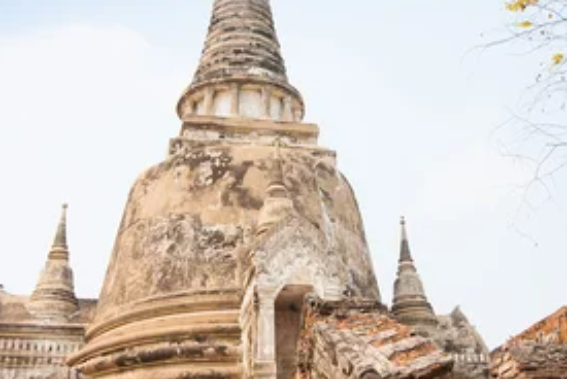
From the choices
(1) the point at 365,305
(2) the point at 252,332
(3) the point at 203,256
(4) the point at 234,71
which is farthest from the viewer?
(4) the point at 234,71

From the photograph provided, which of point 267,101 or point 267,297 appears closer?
point 267,297

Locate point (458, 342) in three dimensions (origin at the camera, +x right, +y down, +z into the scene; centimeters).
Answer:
(328, 286, 1905)

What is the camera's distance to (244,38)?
74.0 ft

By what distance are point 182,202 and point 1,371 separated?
14.3ft

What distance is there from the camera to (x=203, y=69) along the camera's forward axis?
22277mm

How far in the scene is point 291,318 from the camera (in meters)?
14.8

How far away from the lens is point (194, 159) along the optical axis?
18.5 meters

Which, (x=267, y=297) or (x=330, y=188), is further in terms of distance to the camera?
(x=330, y=188)

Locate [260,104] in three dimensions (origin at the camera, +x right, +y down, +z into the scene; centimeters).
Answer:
(-48, -183, 2154)

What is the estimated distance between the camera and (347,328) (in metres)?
9.33

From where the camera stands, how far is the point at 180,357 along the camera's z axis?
50.8 feet

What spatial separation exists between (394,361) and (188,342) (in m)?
8.21

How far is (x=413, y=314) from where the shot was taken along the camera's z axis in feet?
65.7

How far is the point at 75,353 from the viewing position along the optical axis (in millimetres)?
18046

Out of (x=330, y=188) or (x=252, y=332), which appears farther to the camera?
(x=330, y=188)

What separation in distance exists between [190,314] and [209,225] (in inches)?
73.8

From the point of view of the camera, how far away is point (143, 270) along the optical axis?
1726 cm

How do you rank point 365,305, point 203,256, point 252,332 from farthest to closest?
point 203,256
point 252,332
point 365,305

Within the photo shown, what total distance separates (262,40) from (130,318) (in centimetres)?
839

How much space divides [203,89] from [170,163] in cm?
341

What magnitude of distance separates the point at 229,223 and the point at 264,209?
1.11 meters

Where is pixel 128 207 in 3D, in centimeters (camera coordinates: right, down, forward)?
(-287, 31, 1898)
